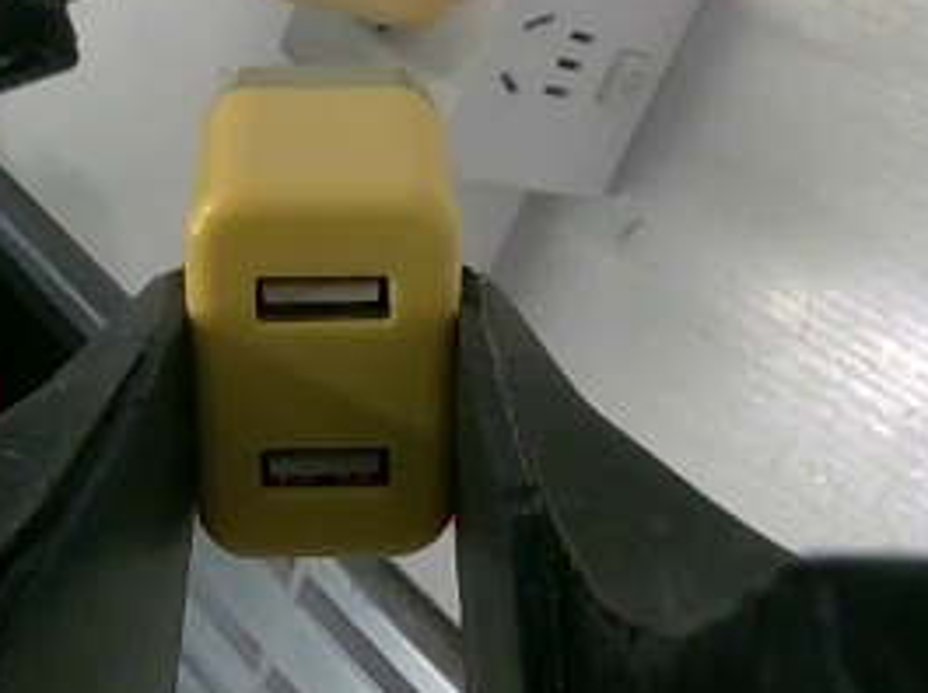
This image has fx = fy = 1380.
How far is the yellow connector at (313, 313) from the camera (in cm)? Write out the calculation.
Actual size ≈ 2.4 cm
Opposite edges: (190, 313), (456, 313)
Size in the image = 456 − 190 = 266 px
Depth = focal length × actual size / size in the image = 1380 × 2.4 / 266 = 12.5 cm
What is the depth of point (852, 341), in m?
0.270
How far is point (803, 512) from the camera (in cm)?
27.4
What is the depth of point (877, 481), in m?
0.264
